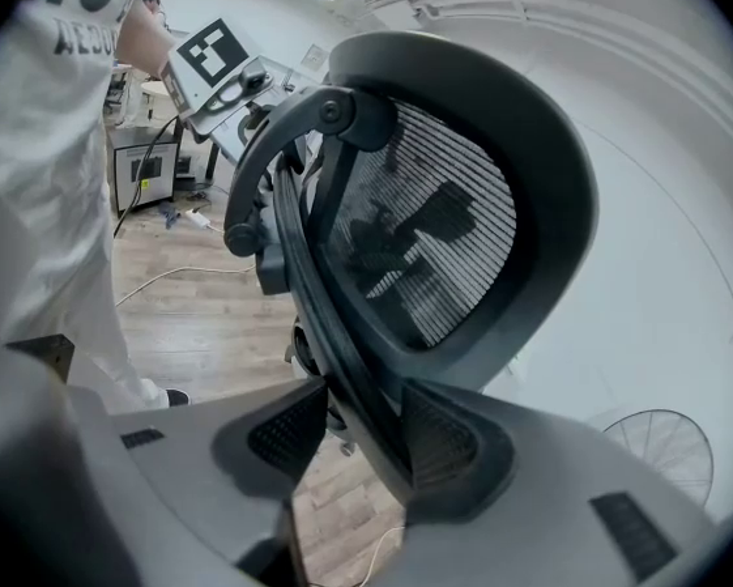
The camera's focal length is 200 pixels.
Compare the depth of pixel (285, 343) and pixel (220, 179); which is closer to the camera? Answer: pixel (285, 343)
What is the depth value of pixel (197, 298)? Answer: 809 millimetres
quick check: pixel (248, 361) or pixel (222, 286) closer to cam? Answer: pixel (248, 361)
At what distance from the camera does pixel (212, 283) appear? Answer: 900 millimetres
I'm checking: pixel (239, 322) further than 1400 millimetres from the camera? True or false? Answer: false
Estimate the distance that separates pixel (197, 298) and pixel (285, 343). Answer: 507 millimetres
